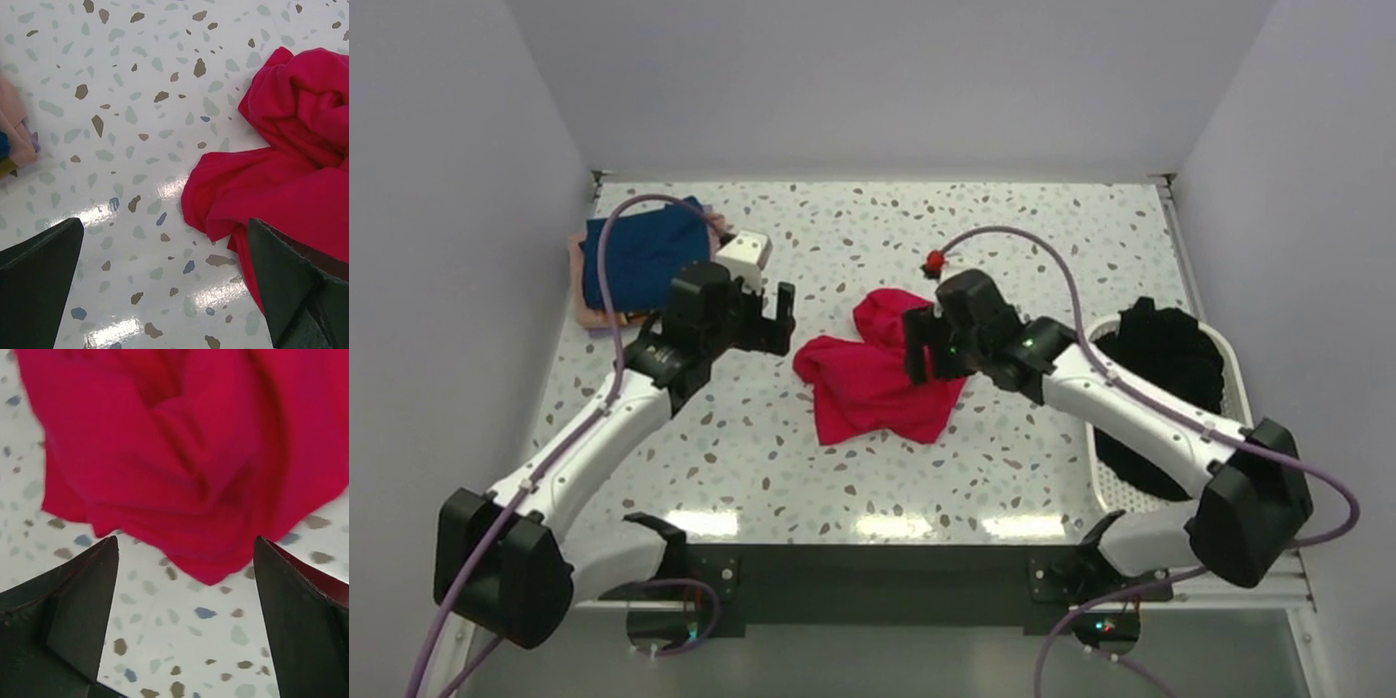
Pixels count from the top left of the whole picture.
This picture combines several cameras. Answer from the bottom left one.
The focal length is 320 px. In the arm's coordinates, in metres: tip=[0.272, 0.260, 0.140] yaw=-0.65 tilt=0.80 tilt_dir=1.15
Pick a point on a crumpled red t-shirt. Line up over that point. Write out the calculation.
Crumpled red t-shirt: at (197, 428)
Spot straight below the gripper: (213, 518)
Error right in the image ≈ -0.001 m
Error up in the image ≈ 0.058 m
Image right, in the arm's axes = (cos(yaw), sin(yaw)) = (cos(-0.65), sin(-0.65)) = (0.796, -0.605)
Image up, in the arm's axes = (-sin(yaw), cos(yaw)) = (0.605, 0.796)
Move = error right * image right + error up * image up = -0.001 * (0.796, -0.605) + 0.058 * (0.605, 0.796) = (0.034, 0.047) m
New position = tip + move = (0.272, 0.260) + (0.034, 0.047) = (0.306, 0.307) m
Distance to move = sqrt(0.034^2 + 0.047^2) = 0.058 m
Already lined up (within 0.02 m)? 0.058 >= 0.02, so no
